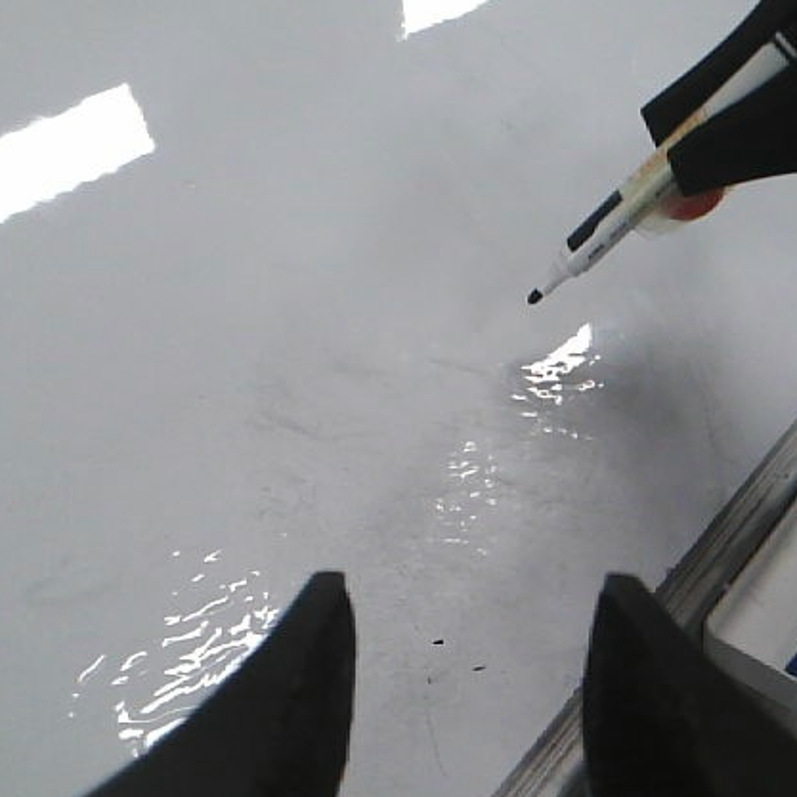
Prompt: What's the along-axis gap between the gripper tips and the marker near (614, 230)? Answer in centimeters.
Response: 26.1

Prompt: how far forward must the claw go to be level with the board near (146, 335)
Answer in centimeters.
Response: 22.2

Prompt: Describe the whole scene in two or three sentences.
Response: A glossy, pale grey-white surface fills most of the view, with bright light reflections and a few faint smudges and dark specks. At the upper right, black gripper-like fingers hold a marker with a dark tip, and two blurry black fingers reach in from the bottom edge. A metallic edge runs along the lower right, with part of a white object beyond it.

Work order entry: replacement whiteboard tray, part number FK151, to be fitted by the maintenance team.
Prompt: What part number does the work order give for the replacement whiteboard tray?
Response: The part number is FK151.

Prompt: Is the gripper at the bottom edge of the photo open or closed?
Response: It is open.

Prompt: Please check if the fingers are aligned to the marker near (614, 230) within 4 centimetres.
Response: No.

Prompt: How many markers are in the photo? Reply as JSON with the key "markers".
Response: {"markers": 1}

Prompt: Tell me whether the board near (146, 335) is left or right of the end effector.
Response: left

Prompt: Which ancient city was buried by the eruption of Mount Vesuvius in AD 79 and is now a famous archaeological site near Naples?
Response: The city was Pompeii.

